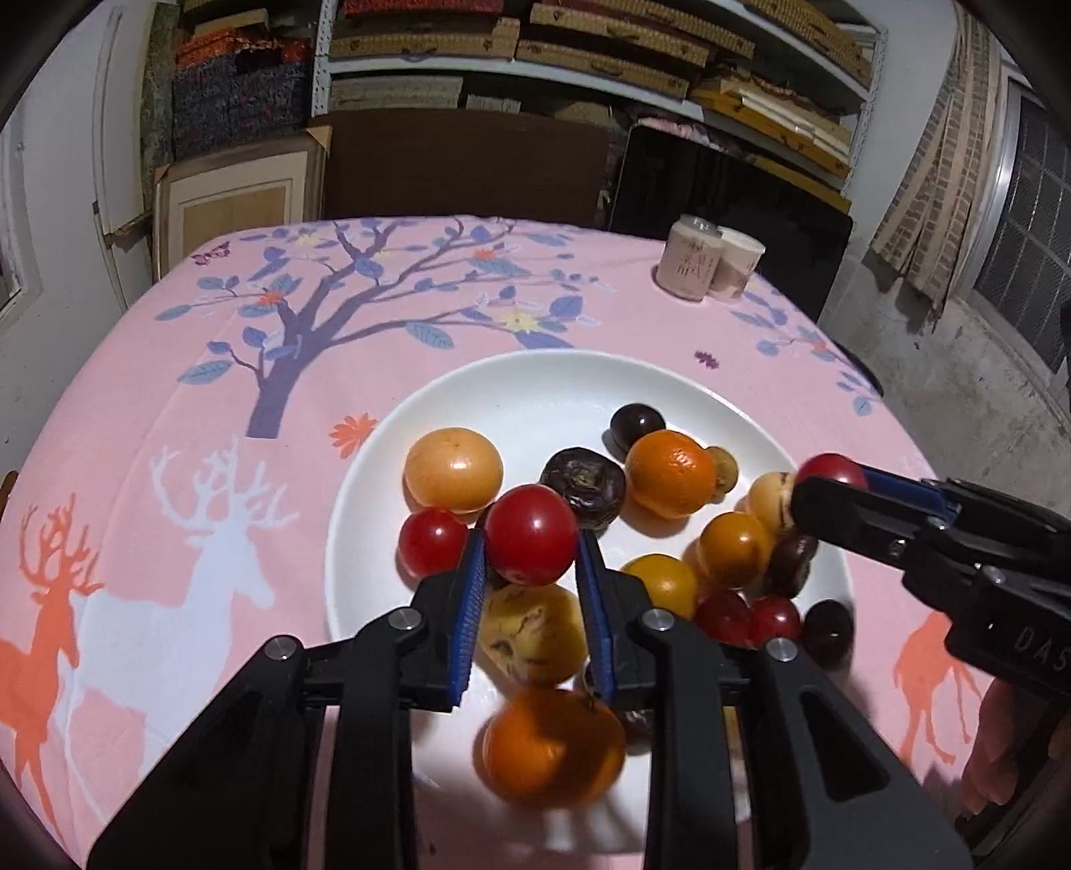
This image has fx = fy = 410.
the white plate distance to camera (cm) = 24.0
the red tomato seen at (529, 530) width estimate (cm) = 2.7
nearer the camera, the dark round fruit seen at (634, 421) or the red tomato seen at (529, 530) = red tomato
